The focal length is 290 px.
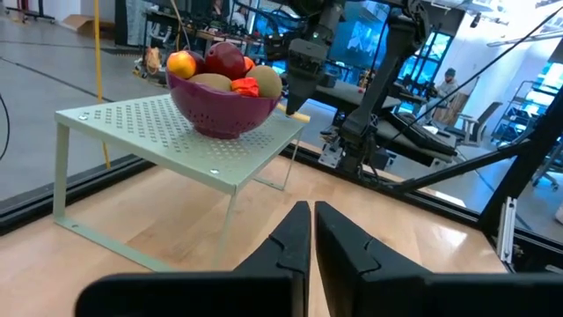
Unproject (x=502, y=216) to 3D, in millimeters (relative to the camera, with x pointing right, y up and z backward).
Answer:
(505, -126, -649)

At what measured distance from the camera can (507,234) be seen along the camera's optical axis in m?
0.625

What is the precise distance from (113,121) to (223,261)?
224 millimetres

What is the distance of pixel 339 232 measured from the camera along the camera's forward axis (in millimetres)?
78

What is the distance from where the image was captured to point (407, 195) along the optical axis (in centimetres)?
72.9

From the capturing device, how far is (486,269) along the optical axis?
1.785 feet

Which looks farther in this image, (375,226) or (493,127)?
(493,127)

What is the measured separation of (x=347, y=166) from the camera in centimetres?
75.8

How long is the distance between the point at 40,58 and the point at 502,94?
20.872ft

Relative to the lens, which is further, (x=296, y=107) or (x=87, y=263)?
(x=296, y=107)

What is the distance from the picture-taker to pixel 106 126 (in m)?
0.316

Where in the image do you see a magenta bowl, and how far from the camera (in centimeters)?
(221, 109), 31.6 centimeters

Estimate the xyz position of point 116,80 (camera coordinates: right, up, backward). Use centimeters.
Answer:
(-220.5, 106.5, -372.8)

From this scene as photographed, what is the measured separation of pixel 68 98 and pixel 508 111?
564.6cm

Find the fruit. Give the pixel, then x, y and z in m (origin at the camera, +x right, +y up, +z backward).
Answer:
(224,72), at (-0.071, 0.107, -0.343)

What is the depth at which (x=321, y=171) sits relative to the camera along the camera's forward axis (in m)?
0.761

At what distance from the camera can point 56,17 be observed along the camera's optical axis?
15.608ft

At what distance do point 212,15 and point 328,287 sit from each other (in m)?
4.720

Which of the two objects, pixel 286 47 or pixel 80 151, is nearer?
pixel 286 47
